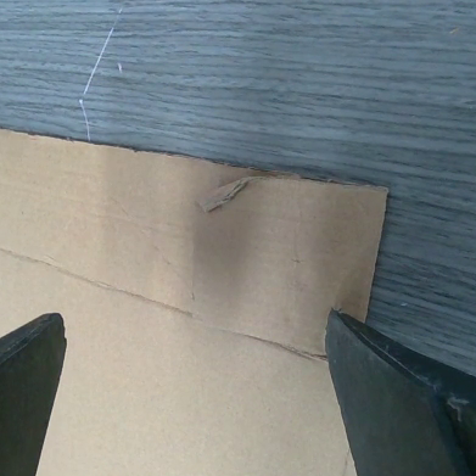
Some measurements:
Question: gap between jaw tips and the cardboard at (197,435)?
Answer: 76 mm from the fingertips.

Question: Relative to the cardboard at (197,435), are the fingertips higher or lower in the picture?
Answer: The fingertips are higher in the picture.

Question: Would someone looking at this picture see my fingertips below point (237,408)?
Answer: No.

